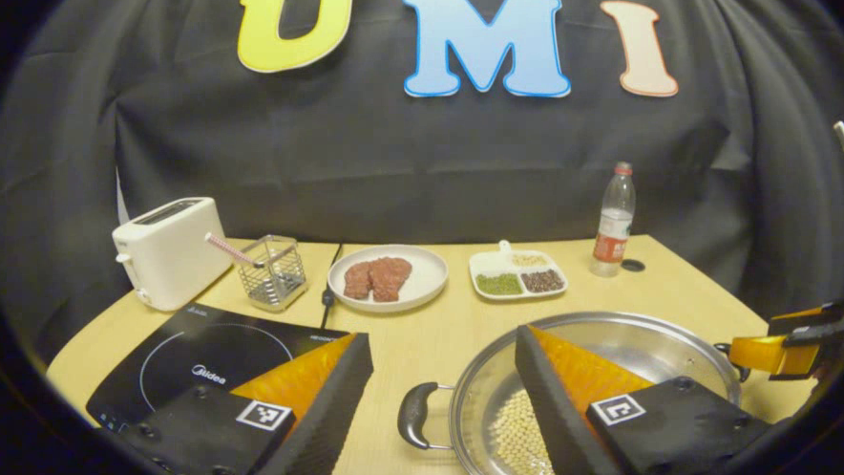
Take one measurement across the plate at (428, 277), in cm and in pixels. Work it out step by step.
Real size ≈ 22.0 cm
Edge pixels: (327, 278), (446, 278)
Size in pixels = 446 − 327 = 119 px
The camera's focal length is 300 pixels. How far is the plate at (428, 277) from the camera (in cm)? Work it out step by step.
Depth = focal length × real size / size in pixels = 300 × 22.0 / 119 = 55.5 cm
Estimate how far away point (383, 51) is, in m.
0.576
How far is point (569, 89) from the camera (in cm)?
59.2
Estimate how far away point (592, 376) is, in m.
0.087
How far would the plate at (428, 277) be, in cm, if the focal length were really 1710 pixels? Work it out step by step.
Depth = focal length × real size / size in pixels = 1710 × 22.0 / 119 = 316.1 cm
